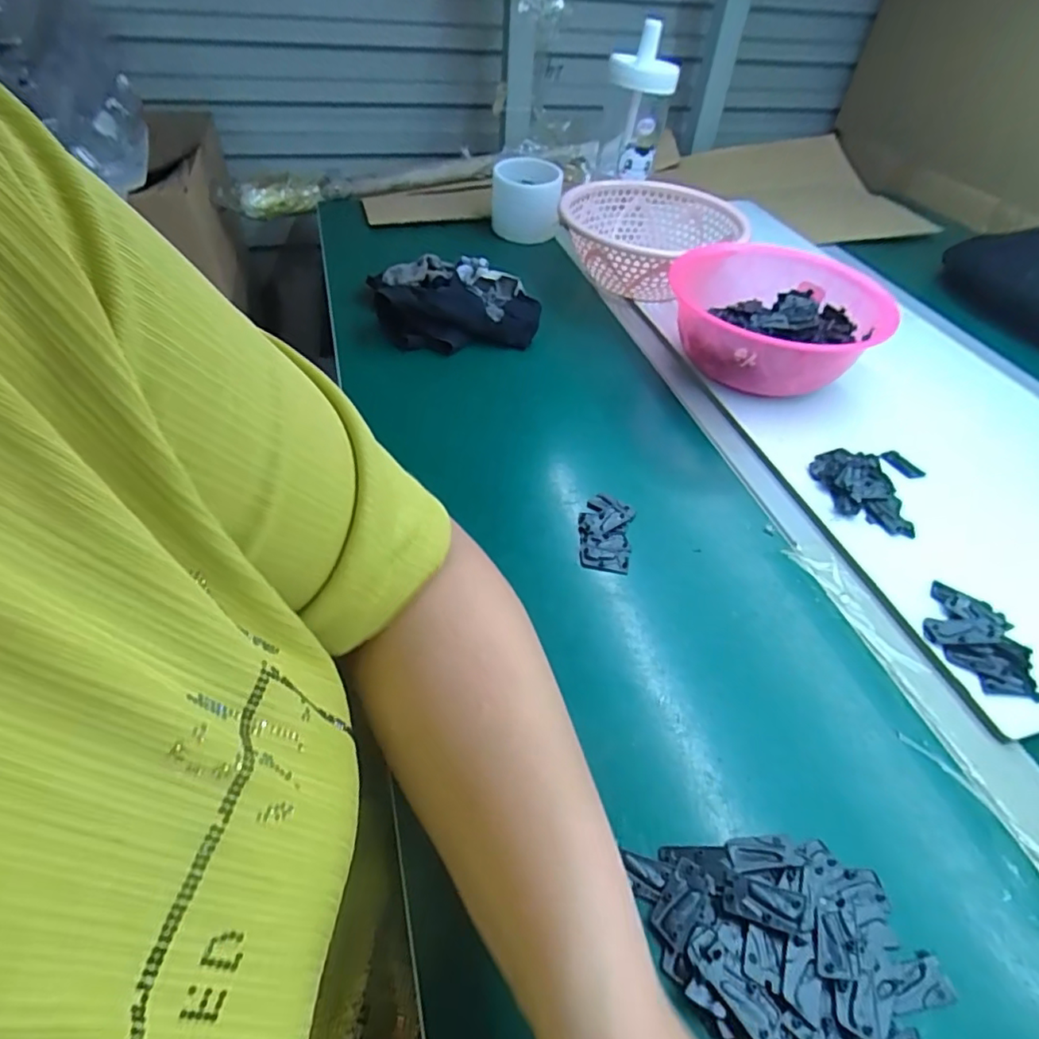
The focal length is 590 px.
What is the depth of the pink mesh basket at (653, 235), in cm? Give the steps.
Edge pixels: (561, 223), (749, 230)
Real size ≈ 21.4 cm
Size in the image = √((749 - 561)² + (230 - 223)²) = 188 px
Distance from the camera = focal length × real size / size in the image = 590 × 21.4 / 188 = 67.2 cm
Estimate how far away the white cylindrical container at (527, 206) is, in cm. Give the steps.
Edge pixels: (527, 156), (527, 244)
Real size ≈ 11.4 cm
Size in the image = 244 - 156 = 88 px
Distance from the camera = focal length × real size / size in the image = 590 × 11.4 / 88 = 76.4 cm
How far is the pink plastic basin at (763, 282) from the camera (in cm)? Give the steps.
Edge pixels: (677, 319), (900, 319)
Real size ≈ 21.0 cm
Size in the image = 900 - 677 = 223 px
Distance from the camera = focal length × real size / size in the image = 590 × 21.0 / 223 = 55.6 cm
